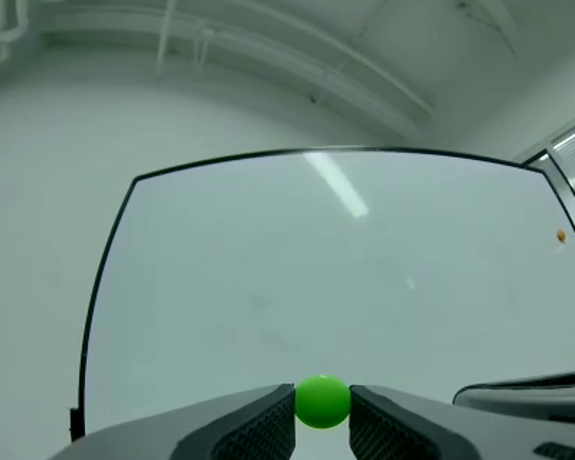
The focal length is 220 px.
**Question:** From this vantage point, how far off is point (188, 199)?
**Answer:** 46.8 centimetres

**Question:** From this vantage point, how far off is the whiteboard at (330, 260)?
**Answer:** 33.9 centimetres

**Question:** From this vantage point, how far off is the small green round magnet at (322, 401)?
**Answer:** 9.0 centimetres

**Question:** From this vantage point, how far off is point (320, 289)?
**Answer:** 31.4 centimetres

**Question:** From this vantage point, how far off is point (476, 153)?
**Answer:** 140.4 centimetres

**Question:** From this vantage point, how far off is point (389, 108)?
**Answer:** 188.8 centimetres

